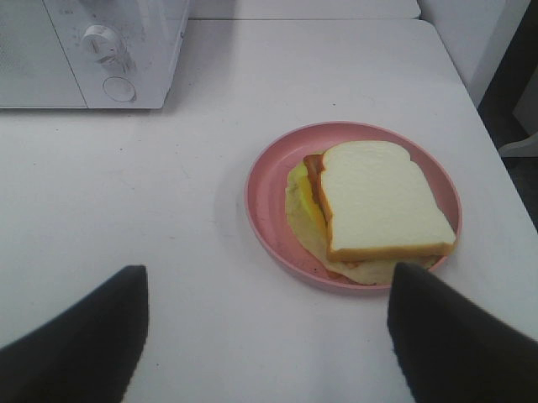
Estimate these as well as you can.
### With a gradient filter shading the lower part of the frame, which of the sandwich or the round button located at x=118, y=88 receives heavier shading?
The sandwich.

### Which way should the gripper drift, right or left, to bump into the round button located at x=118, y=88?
Left.

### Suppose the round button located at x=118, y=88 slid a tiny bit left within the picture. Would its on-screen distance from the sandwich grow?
Yes.

